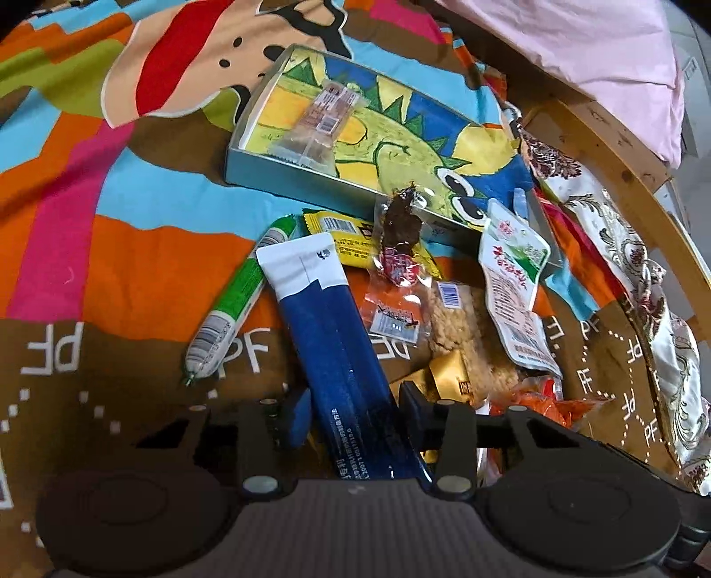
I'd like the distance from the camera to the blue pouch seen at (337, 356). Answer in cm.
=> 14.4 cm
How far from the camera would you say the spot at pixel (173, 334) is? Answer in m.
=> 0.141 m
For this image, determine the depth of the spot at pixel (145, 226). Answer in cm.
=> 16.2 cm
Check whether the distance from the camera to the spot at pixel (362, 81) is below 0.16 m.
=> no
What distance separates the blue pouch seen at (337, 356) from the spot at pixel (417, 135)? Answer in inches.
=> 13.9 in
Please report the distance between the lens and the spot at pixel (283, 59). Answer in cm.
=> 30.3 cm
